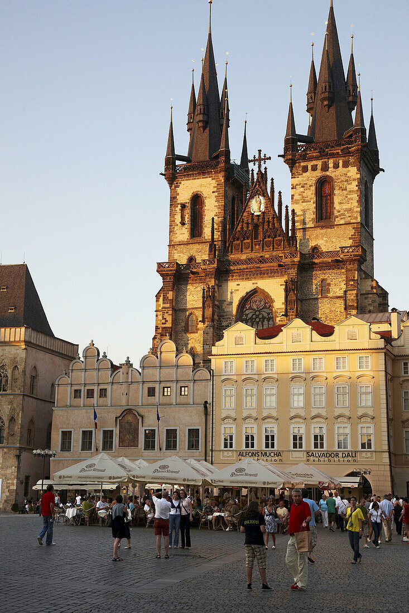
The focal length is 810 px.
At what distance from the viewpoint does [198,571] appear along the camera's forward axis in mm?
15828

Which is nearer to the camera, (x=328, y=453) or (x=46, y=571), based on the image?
(x=46, y=571)

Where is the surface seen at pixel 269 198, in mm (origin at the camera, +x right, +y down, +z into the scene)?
(5336, -8901, 66812)

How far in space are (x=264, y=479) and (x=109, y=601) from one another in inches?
705

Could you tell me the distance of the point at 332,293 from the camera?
200ft

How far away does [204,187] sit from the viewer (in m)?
70.5

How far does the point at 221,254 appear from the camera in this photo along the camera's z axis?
66.1 metres

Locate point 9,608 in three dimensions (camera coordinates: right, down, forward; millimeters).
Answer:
(-2600, 4022, 10789)

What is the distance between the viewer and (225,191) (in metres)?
69.7

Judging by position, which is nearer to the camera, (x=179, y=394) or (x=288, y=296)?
(x=179, y=394)

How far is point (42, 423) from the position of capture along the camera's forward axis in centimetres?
5950

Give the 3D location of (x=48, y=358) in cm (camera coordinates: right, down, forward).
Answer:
(-1184, 395, 6141)

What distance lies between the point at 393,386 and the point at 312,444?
237 inches

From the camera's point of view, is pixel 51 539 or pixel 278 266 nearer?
pixel 51 539

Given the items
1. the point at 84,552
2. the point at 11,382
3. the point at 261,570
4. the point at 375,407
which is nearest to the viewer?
the point at 261,570

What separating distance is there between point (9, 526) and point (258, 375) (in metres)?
21.2

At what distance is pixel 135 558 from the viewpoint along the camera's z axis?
18000 mm

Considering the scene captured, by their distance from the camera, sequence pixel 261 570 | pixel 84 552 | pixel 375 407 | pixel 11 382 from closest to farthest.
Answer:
pixel 261 570
pixel 84 552
pixel 375 407
pixel 11 382

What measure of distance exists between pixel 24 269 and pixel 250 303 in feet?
59.9

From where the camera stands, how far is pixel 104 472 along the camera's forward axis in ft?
98.2

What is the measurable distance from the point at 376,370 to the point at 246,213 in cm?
2453

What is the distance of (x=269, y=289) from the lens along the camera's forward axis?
62656 mm

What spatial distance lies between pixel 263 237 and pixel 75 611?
5550 cm
